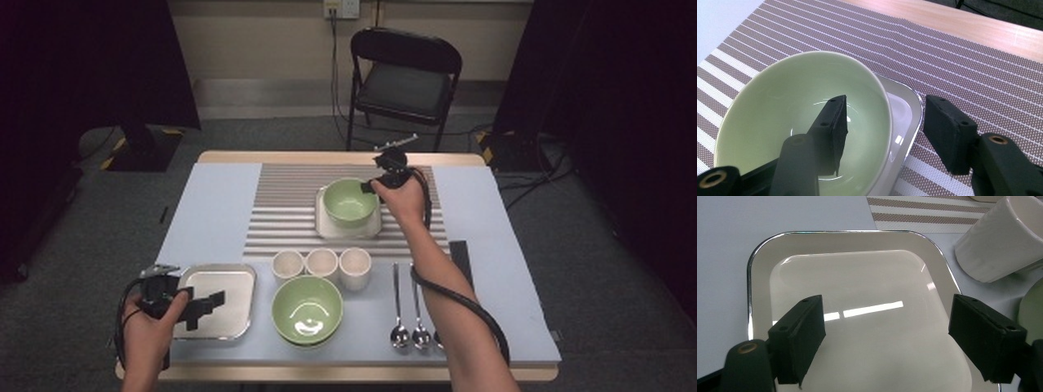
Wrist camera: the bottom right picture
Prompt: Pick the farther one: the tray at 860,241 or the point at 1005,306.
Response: The point at 1005,306 lies farther out.

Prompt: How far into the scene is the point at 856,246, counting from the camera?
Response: I'd estimate 150 mm.

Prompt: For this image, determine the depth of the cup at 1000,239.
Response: That's 149 mm.

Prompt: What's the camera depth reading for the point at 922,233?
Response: Roughly 200 mm.

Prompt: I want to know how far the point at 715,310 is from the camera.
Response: Roughly 113 mm.

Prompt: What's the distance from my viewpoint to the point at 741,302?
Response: Looks like 119 mm.

